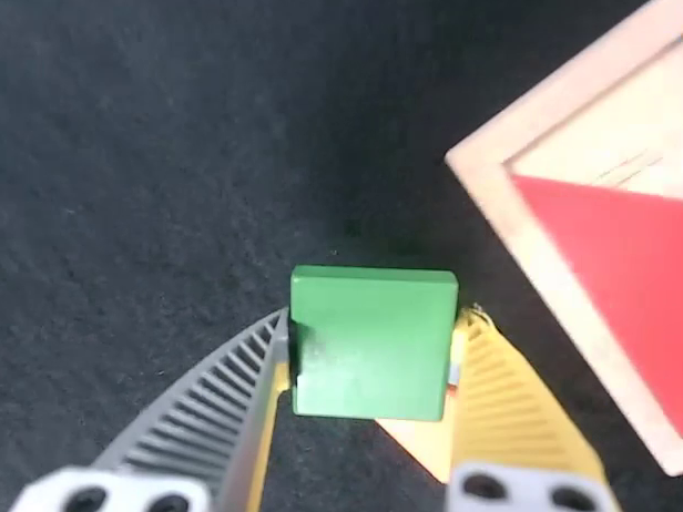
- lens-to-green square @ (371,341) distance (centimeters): 12.2
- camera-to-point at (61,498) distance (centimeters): 6.9
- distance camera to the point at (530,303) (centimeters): 14.6
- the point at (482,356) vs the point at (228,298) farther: point at (228,298)
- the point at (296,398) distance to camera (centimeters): 12.8
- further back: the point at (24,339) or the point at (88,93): point at (24,339)
